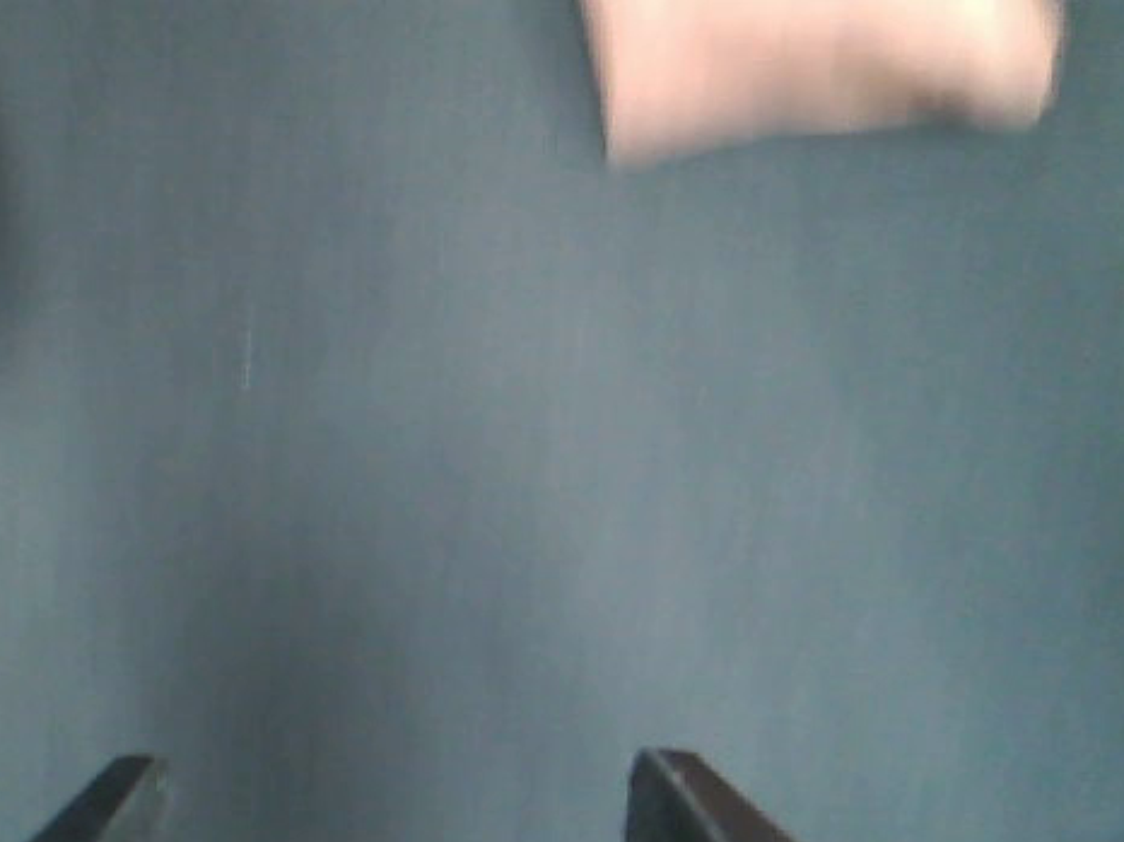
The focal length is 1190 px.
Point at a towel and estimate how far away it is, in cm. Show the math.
Location: (823, 68)
Edge pixels: (596, 83), (1055, 83)
Size in the image = 1055 - 596 = 459 px
Physical size: about 18.2 cm
Distance from the camera = focal length * physical size / size in the image = 1190 * 18.2 / 459 = 47.2 cm
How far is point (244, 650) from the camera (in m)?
0.398
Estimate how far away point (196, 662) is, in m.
0.396
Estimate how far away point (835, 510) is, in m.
0.430
